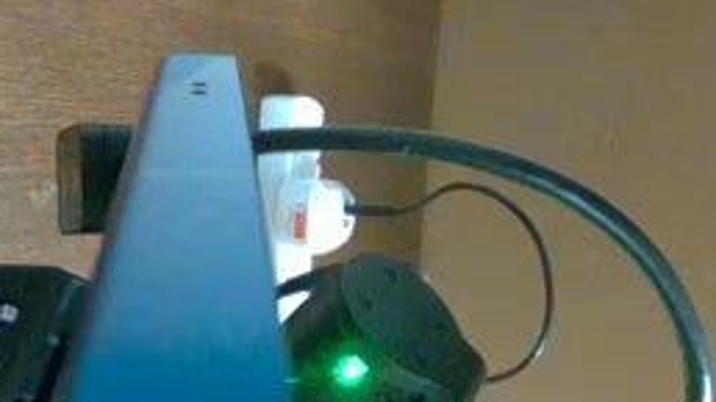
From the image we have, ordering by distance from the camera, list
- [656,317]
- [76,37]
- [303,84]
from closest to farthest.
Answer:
[76,37] → [303,84] → [656,317]

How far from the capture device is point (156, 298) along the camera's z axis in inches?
3.28

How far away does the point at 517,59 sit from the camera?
981mm

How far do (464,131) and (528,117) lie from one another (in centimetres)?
6.6

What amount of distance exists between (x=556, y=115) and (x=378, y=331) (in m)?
0.70

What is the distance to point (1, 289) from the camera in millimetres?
286

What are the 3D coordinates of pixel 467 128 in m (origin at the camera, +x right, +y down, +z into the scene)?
(0.110, -0.073, 0.998)

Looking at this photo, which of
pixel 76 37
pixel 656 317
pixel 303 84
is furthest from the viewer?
pixel 656 317

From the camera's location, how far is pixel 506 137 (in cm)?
98.5

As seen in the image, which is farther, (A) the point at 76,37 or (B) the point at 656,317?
(B) the point at 656,317

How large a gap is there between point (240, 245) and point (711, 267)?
2.917 feet

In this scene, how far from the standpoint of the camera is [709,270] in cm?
91.2

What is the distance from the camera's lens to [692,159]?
3.020ft

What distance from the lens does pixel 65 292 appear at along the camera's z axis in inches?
11.52

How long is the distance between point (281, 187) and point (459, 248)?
418 millimetres

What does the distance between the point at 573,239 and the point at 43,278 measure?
741 mm

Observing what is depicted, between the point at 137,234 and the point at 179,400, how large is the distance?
2.6 cm

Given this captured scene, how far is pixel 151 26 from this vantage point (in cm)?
50.2

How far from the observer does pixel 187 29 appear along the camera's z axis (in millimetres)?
537

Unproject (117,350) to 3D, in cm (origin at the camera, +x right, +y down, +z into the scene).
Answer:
(-2.1, 1.3, 7.6)

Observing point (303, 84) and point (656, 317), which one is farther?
point (656, 317)

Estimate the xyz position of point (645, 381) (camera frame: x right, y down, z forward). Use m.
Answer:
(0.279, 0.181, 0.934)
